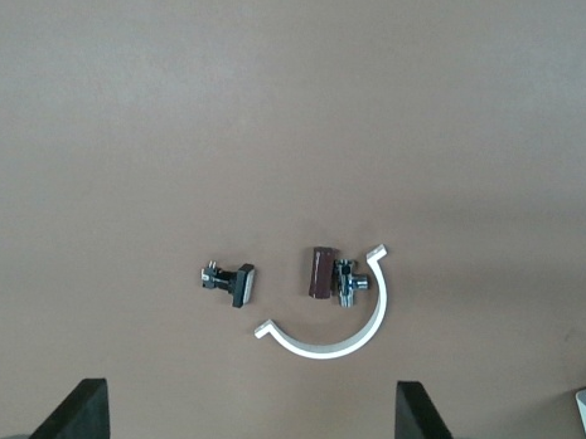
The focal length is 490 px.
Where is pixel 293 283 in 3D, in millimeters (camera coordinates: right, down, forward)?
(0, 83, 633)

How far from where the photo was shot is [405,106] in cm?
58.8

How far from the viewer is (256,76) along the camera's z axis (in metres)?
0.587

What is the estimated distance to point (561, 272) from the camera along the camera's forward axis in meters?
0.616

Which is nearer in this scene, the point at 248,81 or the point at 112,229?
the point at 248,81

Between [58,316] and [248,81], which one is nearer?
[248,81]

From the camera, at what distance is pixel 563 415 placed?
0.652 m

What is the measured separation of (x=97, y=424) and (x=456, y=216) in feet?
1.762

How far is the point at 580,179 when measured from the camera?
0.594 meters

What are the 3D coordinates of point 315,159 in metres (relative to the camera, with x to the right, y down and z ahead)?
(0.027, -0.074, 0.603)

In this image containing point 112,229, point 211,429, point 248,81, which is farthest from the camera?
point 211,429

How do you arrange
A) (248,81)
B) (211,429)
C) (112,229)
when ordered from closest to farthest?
(248,81) < (112,229) < (211,429)

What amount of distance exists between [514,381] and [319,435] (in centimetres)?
27.1

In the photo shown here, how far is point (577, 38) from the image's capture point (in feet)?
1.858

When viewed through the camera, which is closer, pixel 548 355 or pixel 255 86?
pixel 255 86

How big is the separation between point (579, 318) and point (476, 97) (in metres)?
0.313

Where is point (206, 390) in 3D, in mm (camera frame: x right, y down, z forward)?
(-120, 236, 666)

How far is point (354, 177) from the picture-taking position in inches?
23.83

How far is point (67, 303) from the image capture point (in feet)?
2.135

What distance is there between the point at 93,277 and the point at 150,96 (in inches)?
9.86

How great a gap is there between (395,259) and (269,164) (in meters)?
0.199

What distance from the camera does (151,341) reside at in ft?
2.153

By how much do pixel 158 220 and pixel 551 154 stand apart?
0.491 meters
